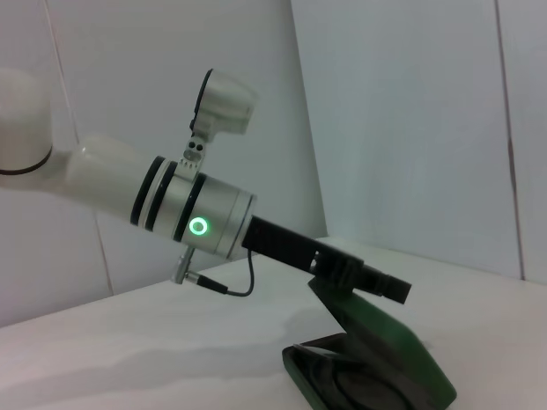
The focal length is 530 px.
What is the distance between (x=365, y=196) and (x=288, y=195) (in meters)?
0.170

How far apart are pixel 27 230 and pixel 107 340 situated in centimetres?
22.4

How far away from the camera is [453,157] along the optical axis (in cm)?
59.5

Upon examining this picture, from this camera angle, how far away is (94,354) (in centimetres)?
57.2

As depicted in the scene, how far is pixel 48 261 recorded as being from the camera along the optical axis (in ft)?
2.444

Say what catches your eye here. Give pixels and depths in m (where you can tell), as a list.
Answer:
- case (417, 365): 0.353 m
- glasses (372, 395)

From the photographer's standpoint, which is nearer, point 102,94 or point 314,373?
point 314,373

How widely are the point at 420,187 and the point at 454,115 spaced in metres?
0.110

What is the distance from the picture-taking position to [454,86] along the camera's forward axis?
22.32 inches

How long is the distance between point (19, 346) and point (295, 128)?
505 millimetres

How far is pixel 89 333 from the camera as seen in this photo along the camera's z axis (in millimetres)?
634

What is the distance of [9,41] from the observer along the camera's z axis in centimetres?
67.5

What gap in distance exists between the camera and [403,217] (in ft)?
2.306

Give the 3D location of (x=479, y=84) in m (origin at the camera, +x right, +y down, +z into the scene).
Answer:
(0.207, -0.121, 0.539)

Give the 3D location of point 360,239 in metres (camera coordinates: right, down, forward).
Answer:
(0.134, 0.054, 0.819)

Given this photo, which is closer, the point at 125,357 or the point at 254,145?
the point at 125,357

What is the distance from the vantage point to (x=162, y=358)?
1.755 ft
